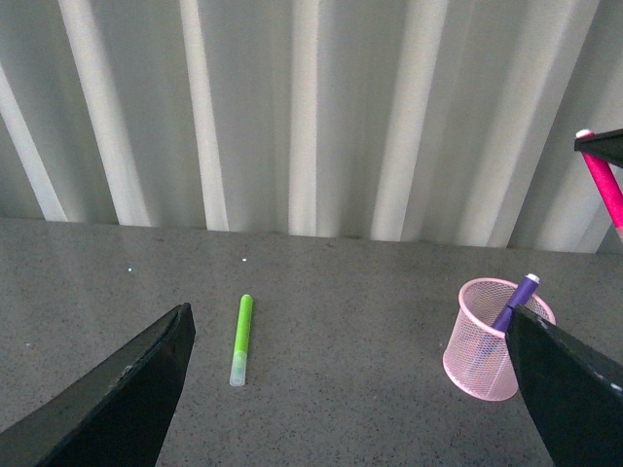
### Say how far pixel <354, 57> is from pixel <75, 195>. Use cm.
Roughly 52.3 cm

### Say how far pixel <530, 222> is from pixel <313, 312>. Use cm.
Roughly 44.3 cm

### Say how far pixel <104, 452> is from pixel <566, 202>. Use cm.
Roughly 74.3 cm

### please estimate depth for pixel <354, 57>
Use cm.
Roughly 53.6 cm

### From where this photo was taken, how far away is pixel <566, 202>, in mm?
Roughly 641 mm

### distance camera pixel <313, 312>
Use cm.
Roughly 51.1 cm

